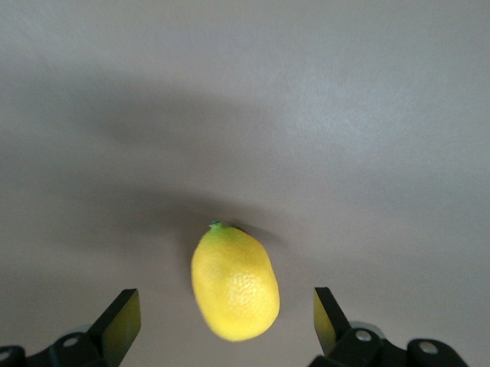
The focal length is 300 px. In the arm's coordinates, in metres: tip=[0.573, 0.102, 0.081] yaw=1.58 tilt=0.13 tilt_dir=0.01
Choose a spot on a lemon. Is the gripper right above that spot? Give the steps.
Lemon: at (236, 284)
Where the gripper would land: (230, 252)
Error right in the picture ≈ 0.003 m
Error up in the picture ≈ -0.017 m
Picture right, in the arm's axes = (cos(yaw), sin(yaw)) = (cos(1.58), sin(1.58)) = (-0.009, 1.000)
Picture up, in the arm's axes = (-sin(yaw), cos(yaw)) = (-1.000, -0.009)
Move = error right × picture right + error up × picture up = 0.003 × (-0.009, 1.000) + (-0.017) × (-1.000, -0.009) = (0.017, 0.003) m
New position = tip + move = (0.573, 0.102) + (0.017, 0.003) = (0.590, 0.105) m
Distance to move = √(0.017² + 0.003²) = 0.017 m
Lined up (within 0.02 m)? 0.017 < 0.02, so yes
